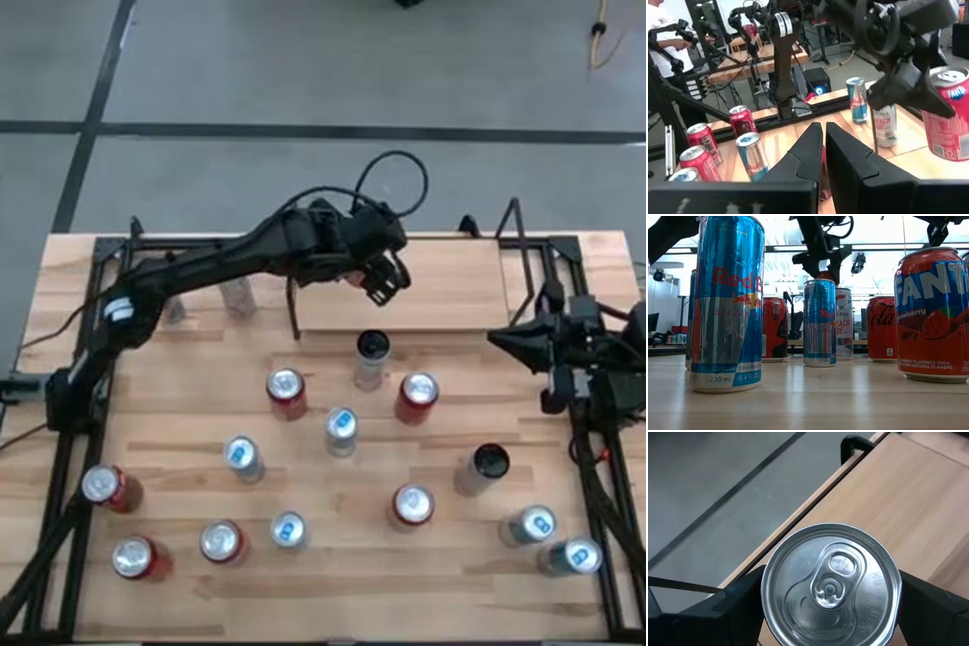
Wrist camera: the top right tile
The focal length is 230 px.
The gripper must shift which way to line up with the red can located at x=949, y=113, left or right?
Right

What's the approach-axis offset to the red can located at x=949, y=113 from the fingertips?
About 0.151 metres

